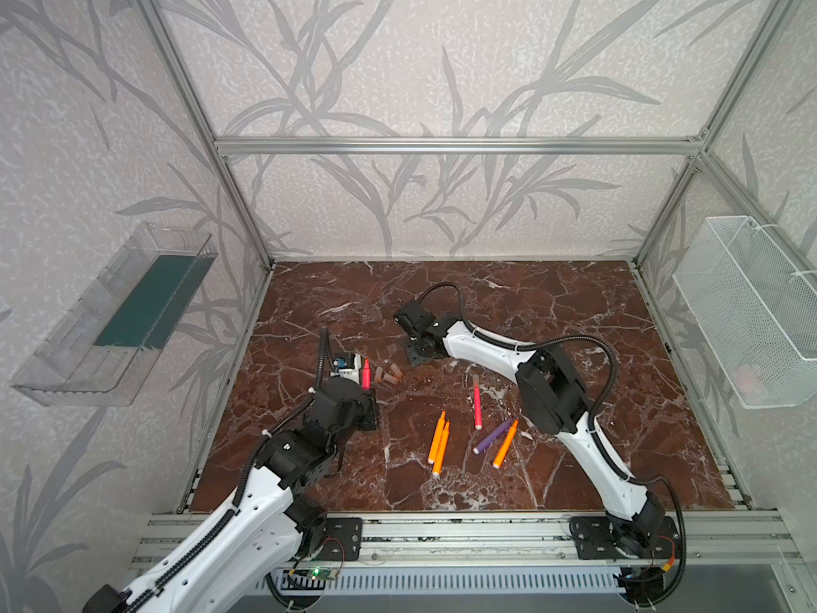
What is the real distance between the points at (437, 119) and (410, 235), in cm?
37.4
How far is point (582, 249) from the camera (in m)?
1.27
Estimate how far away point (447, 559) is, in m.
0.74
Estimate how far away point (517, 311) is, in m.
1.11
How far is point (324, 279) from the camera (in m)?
1.20
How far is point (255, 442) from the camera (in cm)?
87.9
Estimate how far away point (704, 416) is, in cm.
96.2
